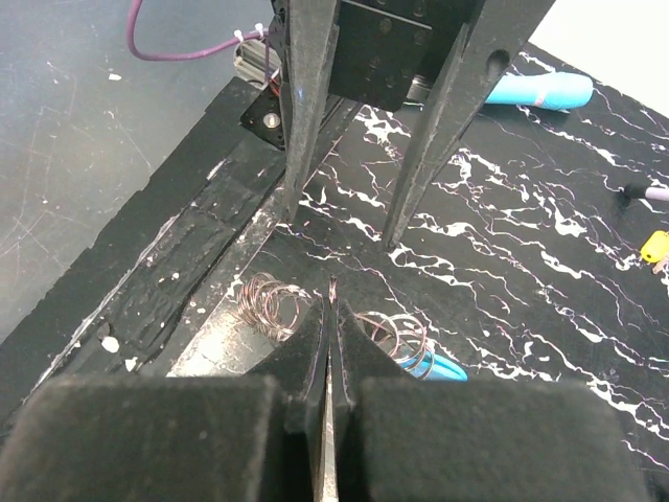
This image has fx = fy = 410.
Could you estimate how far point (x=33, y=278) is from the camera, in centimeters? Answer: Looks like 41.7cm.
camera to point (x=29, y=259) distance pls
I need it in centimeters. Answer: Depth: 42.2cm.
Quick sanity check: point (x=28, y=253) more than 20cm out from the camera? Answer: Yes.
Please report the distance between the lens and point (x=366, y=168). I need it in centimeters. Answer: I'd say 49.1cm.
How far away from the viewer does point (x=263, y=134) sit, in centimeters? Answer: 48.9cm from the camera.
